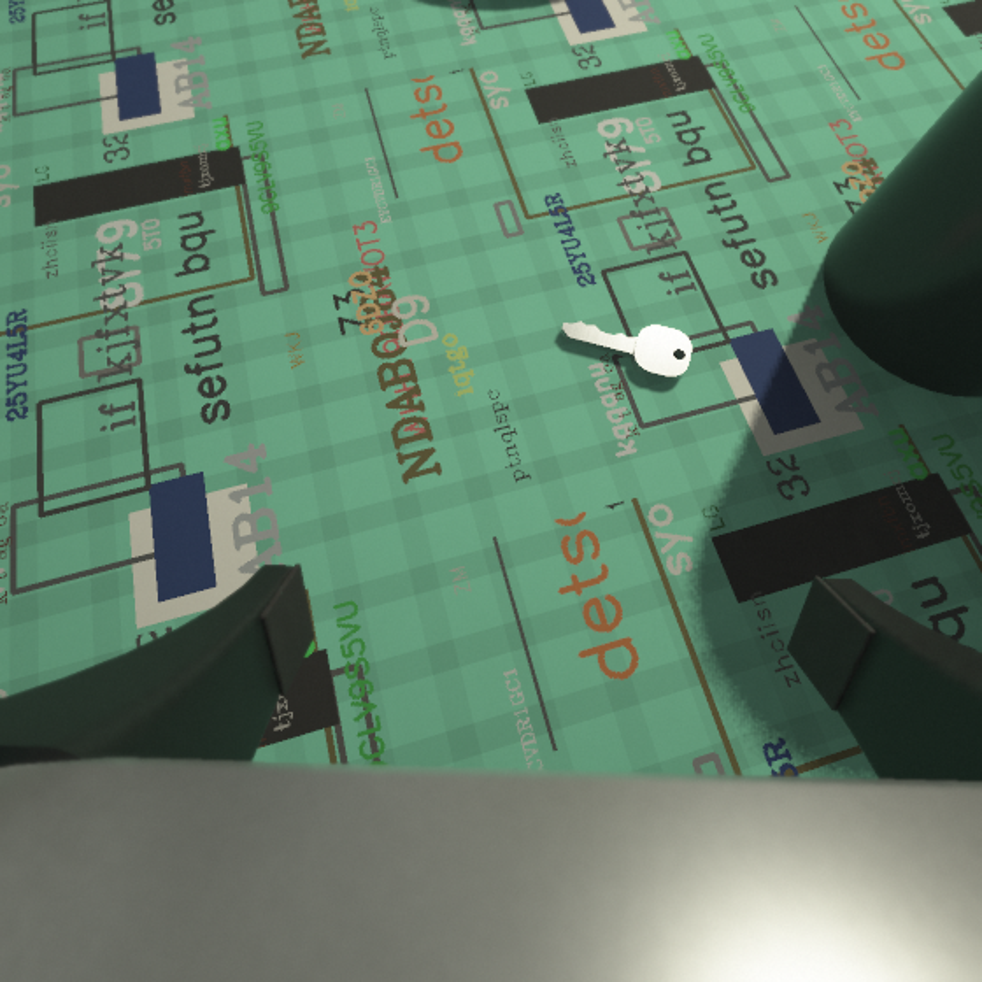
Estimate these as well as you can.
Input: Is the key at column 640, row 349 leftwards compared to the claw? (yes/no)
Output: No.
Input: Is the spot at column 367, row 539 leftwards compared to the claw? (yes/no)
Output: Yes.
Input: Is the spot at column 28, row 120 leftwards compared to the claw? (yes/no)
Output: Yes.
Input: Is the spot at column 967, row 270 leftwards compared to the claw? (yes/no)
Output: No.
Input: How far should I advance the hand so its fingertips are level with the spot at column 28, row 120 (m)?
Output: Roughly 0.157 m.
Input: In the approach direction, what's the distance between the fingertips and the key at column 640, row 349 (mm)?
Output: Roughly 89 mm.
